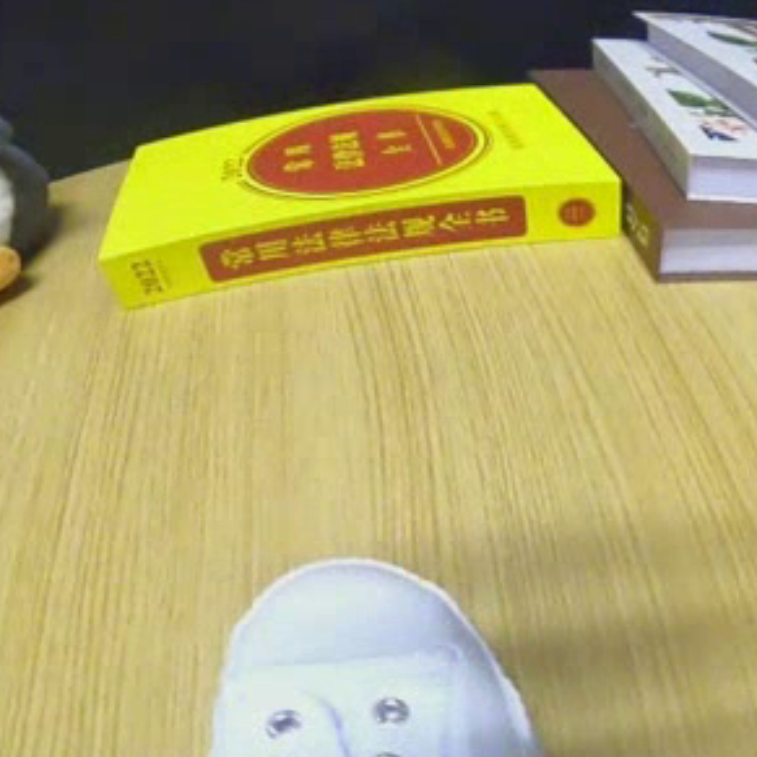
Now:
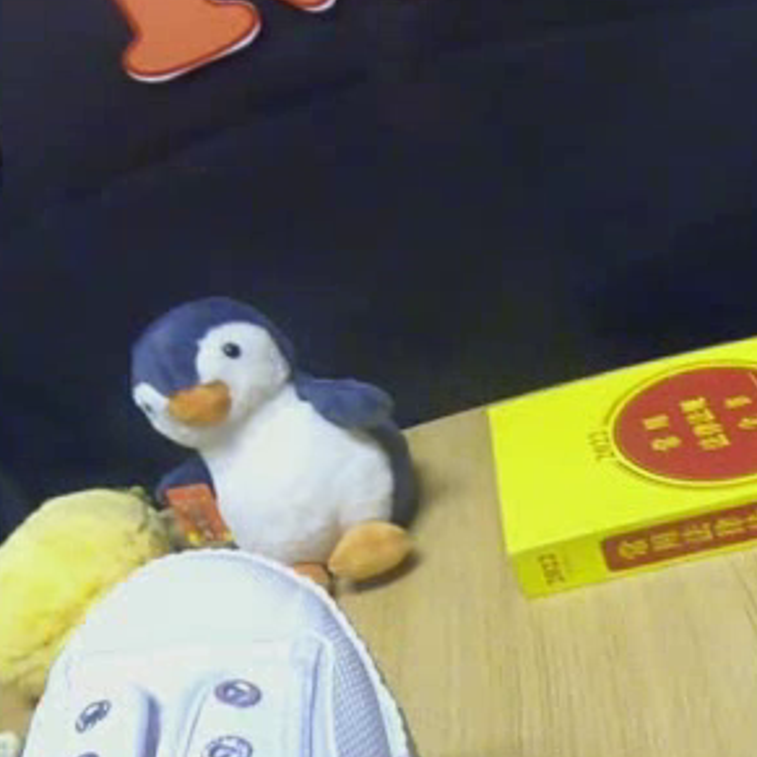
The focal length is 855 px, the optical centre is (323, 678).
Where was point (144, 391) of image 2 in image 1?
out of view
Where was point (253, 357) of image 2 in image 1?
out of view
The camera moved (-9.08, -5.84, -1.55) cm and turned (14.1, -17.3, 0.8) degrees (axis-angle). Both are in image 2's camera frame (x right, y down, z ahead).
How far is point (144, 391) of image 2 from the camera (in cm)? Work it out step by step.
In image 1: out of view, so can't triangulate
Depth ≈ 48.6 cm
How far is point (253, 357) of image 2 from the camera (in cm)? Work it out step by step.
In image 1: out of view, so can't triangulate
Depth ≈ 47.2 cm
